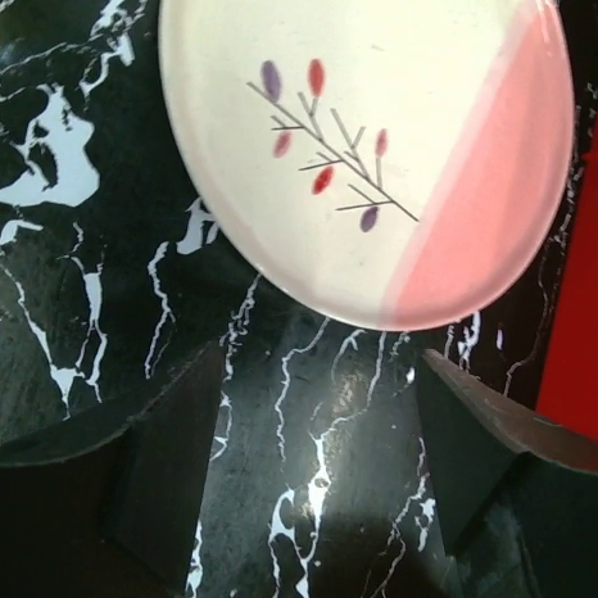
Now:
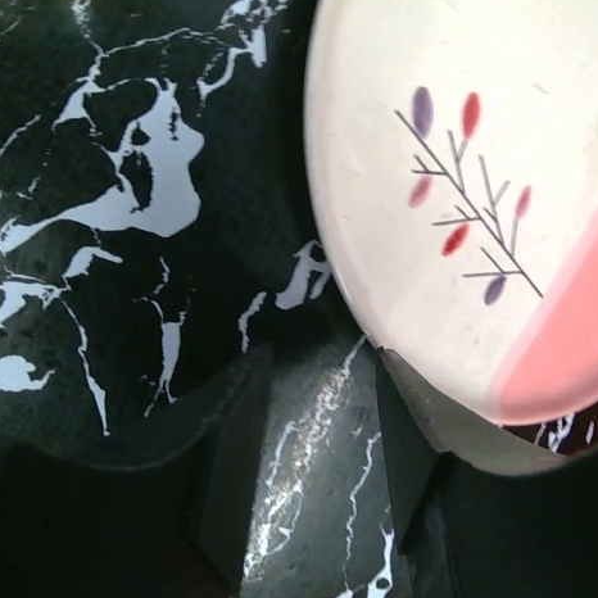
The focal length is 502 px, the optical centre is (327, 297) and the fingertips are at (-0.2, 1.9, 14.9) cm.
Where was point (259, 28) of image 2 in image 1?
[124, 35]
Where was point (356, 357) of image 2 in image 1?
[256, 289]
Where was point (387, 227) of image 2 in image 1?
[259, 177]
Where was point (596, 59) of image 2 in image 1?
[426, 18]
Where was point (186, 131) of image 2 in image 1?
[77, 122]
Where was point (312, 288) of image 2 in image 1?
[207, 234]
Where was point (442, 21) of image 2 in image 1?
[275, 6]
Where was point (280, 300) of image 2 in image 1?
[180, 247]
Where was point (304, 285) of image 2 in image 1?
[200, 233]
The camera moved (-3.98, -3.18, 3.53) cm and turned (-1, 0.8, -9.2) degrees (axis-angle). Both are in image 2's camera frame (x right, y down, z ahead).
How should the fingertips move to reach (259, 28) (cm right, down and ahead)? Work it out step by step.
In image 1: (124, 35)
Lens distortion: small
Corrected for the turn = (124, 35) rotated by (1, -0.8, 9.2) degrees = (160, -8)
Parallax in x = 160 - 259 = -99 px
Pixels from centre = 160 - 327 = -167 px
Depth = (focal length * move right - pixels from centre * move ahead) / parallax = (502 * (-3.98) - (-167) * 3.53) / (-99) = (-1997.96 - (-589.51)) / (-99) = -1408.45 / (-99) = 14.2 cm
Right of the camera = (x - centre x) * depth / focal length = (259 - 327) * 14.2 / 502 = -1.9 cm
Down from the camera = (y - centre y) * depth / focal length = (28 - 297) * 14.2 / 502 = -7.6 cm
From the fingertips = (right, down, depth) - fingertips = (-1.9, -7.6, 14.2) - (-0.2, 1.9, 14.9) = (-1.7, -9.5, -0.7) cm
Is that point where the fingertips would close? no
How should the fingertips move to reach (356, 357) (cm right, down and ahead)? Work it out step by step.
In image 1: (256, 289)
Lens distortion: small
Corrected for the turn = (256, 289) rotated by (1, -0.8, 9.2) degrees = (252, 268)
Parallax in x = 252 - 356 = -104 px
Pixels from centre = 252 - 327 = -75 px
Depth = (focal length * move right - pixels from centre * move ahead) / parallax = (502 * (-3.98) - (-75) * 3.53) / (-104) = (-1997.96 - (-264.75)) / (-104) = -1733.21 / (-104) = 16.7 cm
Right of the camera = (x - centre x) * depth / focal length = (356 - 327) * 16.7 / 502 = 1.0 cm
Down from the camera = (y - centre y) * depth / focal length = (357 - 297) * 16.7 / 502 = 2.0 cm
From the fingertips = (right, down, depth) - fingertips = (1.0, 2.0, 16.7) - (-0.2, 1.9, 14.9) = (1.2, 0.1, 1.8) cm
Is that point where the fingertips would close? maybe
